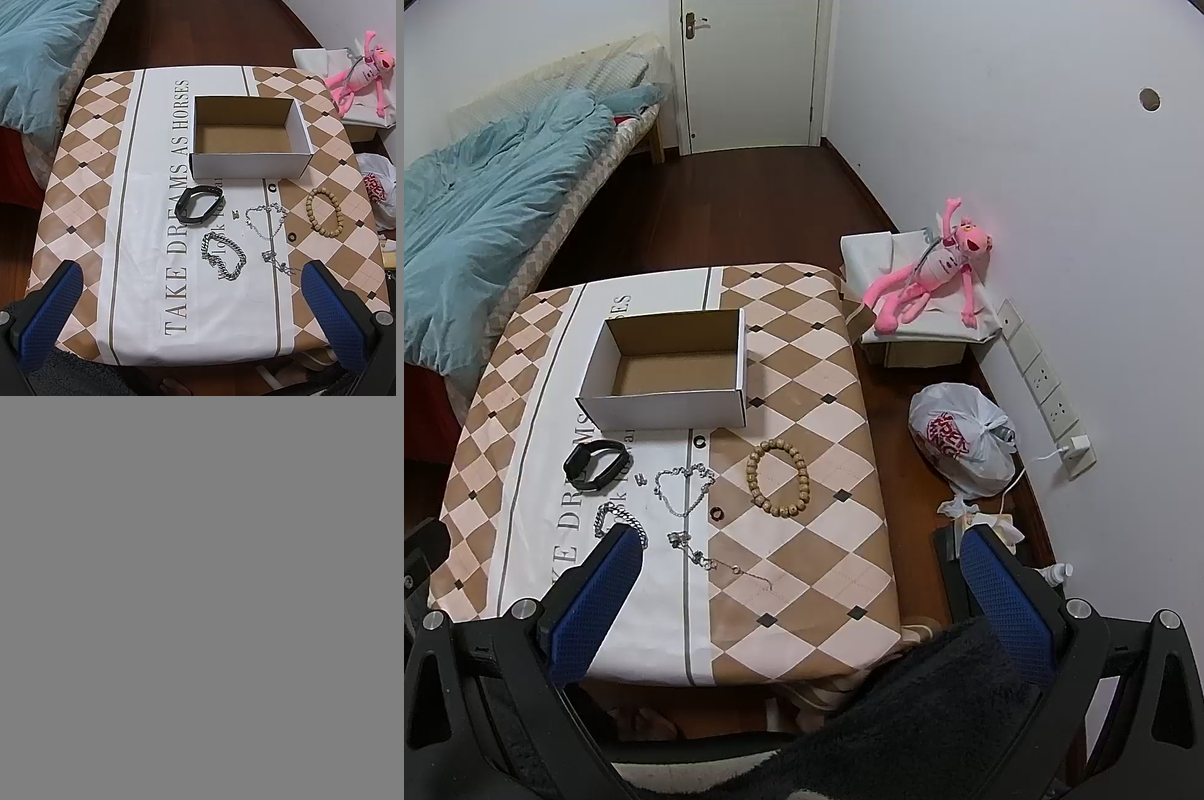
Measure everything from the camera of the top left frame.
the open cardboard box at (248, 162) camera distance - 0.386 metres
farther item, the surface at (268, 162) vs the surface at (191, 62) - the surface at (191, 62)
the bench at (85, 167) distance to camera - 0.440 metres
nearest pick (the surface at (204, 123), the surface at (242, 171)) - the surface at (242, 171)
the surface at (165, 21) vs the surface at (86, 265) nearer - the surface at (86, 265)
